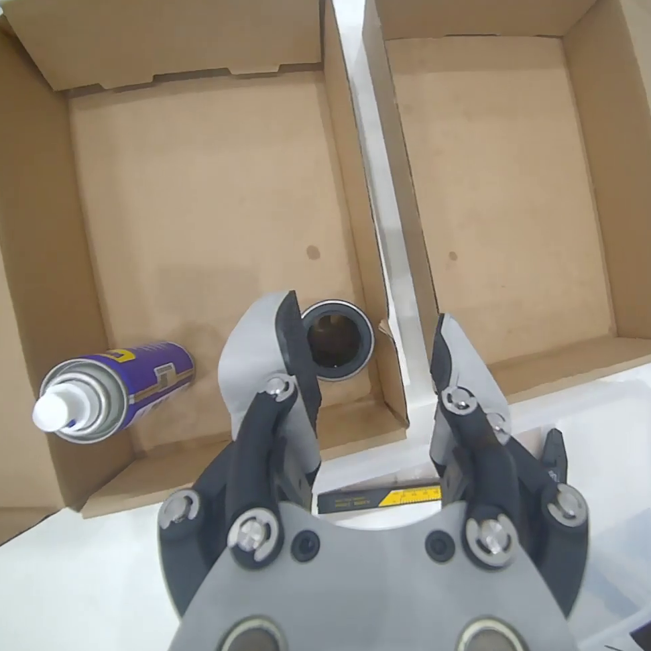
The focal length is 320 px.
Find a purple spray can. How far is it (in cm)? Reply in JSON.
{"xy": [91, 397], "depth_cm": 14.6}
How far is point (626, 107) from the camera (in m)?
0.259
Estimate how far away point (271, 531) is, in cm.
6.0
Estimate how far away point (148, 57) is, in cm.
21.4
